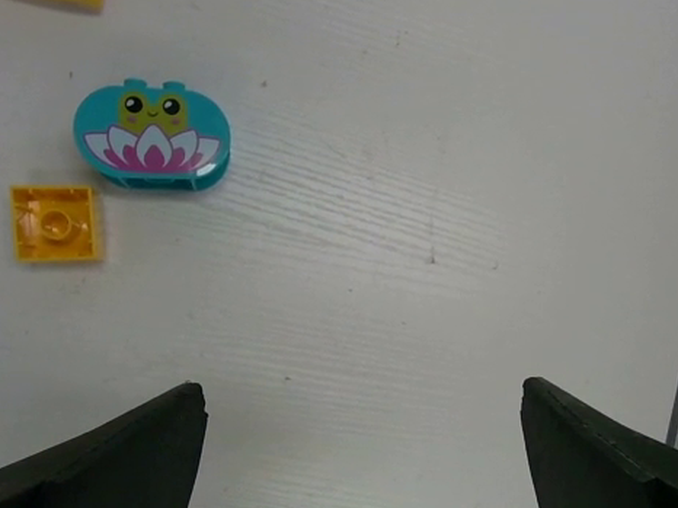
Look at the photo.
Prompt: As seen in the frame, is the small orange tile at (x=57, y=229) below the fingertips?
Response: no

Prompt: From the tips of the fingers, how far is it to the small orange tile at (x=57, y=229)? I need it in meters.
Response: 0.177

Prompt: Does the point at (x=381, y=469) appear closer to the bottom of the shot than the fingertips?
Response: yes

